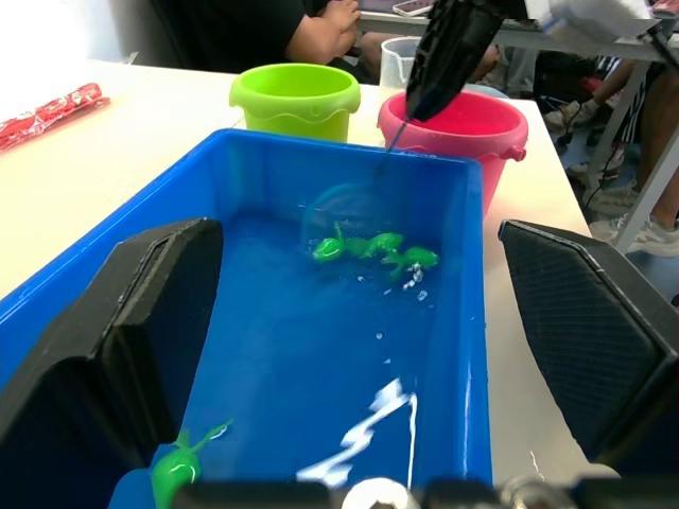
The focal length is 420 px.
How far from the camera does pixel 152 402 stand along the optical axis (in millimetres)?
64

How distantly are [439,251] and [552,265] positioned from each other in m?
0.220

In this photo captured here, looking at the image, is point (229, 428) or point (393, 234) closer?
point (229, 428)

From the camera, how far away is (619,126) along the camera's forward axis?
1613mm

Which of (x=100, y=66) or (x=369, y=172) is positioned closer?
(x=369, y=172)

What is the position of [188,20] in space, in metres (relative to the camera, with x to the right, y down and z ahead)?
(-0.333, -0.515, 0.916)

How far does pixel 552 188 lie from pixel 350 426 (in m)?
0.346

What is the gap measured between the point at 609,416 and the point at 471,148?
0.225 m

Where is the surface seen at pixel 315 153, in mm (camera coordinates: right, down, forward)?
(-16, -69, 291)

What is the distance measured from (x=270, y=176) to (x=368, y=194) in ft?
0.253

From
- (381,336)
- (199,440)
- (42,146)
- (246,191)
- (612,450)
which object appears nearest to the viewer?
(612,450)

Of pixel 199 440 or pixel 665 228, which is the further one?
pixel 665 228

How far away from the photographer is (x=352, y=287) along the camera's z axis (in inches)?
10.94

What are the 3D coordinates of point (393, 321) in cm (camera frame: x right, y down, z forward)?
(3.3, 4.2, 25.3)

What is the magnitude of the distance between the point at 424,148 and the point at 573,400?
22.2 centimetres

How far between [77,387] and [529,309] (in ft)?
0.266

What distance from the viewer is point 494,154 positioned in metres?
0.268

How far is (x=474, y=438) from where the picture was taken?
124 mm

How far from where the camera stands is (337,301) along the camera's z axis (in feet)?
0.881

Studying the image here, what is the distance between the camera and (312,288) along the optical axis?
0.915 feet

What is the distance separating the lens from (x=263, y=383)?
218 mm

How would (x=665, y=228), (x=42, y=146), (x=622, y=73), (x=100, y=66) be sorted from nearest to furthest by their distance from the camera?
(x=42, y=146)
(x=100, y=66)
(x=665, y=228)
(x=622, y=73)

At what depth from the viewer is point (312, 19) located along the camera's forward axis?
0.963 meters
